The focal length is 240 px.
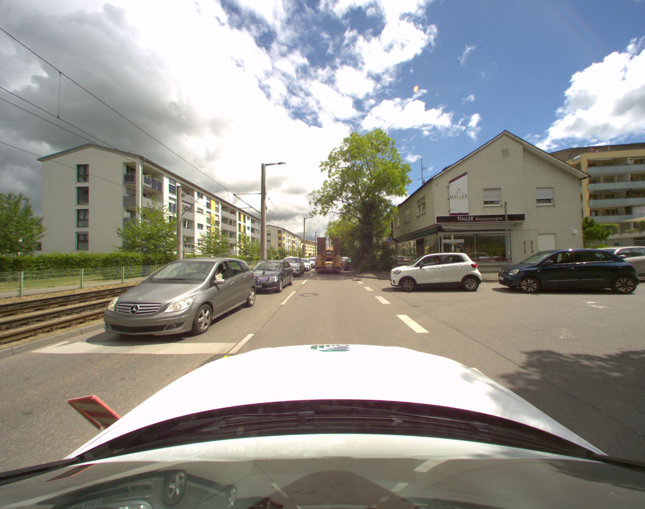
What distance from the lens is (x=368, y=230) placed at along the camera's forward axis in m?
21.4

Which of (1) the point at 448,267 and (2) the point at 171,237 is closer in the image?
(1) the point at 448,267

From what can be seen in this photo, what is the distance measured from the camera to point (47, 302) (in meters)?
9.98

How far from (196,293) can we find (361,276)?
14279 mm

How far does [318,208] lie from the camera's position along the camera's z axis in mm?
27763

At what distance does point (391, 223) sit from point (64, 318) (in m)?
26.6

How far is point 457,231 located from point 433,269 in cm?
835

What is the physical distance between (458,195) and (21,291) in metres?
26.0

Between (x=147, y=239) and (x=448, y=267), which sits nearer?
(x=448, y=267)

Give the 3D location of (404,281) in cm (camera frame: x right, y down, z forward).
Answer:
(327, 119, 1018)

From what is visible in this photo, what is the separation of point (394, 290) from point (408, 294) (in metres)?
1.12

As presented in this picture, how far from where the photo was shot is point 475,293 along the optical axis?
356 inches

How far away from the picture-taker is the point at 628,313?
216 inches

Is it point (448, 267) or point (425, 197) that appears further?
point (425, 197)

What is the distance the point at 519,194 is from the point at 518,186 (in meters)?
0.54

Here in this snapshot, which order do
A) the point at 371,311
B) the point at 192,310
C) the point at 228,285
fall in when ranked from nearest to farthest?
1. the point at 192,310
2. the point at 228,285
3. the point at 371,311

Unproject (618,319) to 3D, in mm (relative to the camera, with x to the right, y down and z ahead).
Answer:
(6114, 1387, 5064)

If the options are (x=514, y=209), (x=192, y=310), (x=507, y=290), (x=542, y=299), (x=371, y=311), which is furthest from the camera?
(x=514, y=209)

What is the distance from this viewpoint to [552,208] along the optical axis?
54.5ft

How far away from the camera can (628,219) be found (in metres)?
36.6

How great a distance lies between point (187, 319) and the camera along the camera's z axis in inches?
183

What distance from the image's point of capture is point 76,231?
29311 mm

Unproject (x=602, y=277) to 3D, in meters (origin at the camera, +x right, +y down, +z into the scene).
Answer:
(9.15, 0.82, 8.02)
